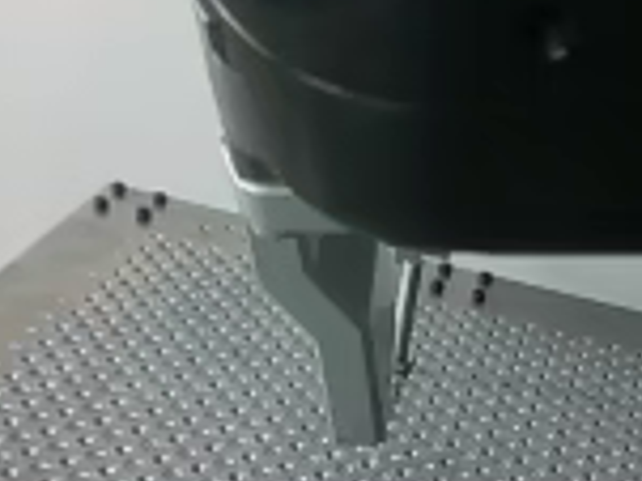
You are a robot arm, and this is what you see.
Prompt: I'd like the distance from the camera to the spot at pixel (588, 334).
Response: 858 mm.

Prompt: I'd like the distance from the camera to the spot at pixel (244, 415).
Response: 726 mm.

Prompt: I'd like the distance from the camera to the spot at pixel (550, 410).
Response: 766 mm.

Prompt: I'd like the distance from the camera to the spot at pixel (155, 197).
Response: 957 mm.

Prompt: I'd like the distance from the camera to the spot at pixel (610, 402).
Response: 784 mm.

